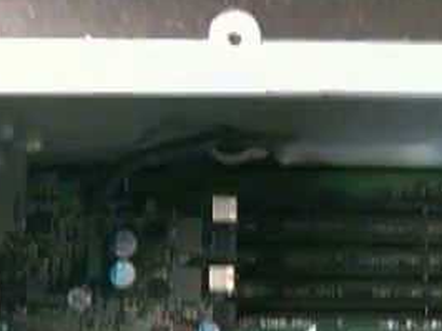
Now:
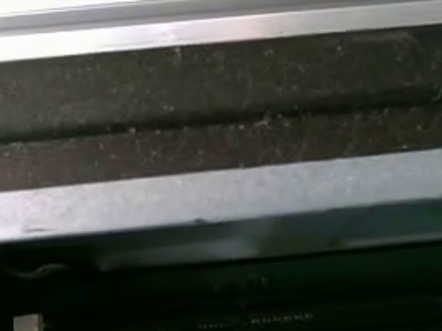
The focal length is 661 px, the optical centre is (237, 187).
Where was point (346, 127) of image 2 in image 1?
moved
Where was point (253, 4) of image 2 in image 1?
out of view
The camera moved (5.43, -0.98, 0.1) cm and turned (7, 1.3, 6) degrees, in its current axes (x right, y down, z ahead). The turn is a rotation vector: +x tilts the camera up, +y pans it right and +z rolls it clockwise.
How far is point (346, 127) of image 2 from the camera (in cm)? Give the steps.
Match in image 1: it moved, so can't triangulate
Depth by eye ≈ 6.8 cm
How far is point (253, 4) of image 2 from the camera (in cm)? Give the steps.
Match in image 1: out of view, so can't triangulate
Depth by eye ≈ 25.5 cm
